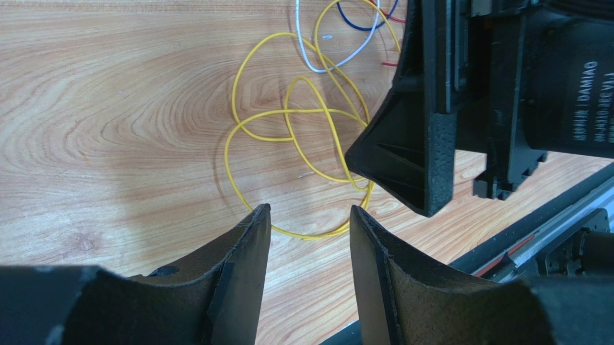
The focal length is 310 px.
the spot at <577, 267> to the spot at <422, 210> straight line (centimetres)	38.2
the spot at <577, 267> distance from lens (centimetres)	39.2
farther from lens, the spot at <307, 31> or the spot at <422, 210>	spot at <307, 31>
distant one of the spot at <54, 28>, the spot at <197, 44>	spot at <197, 44>
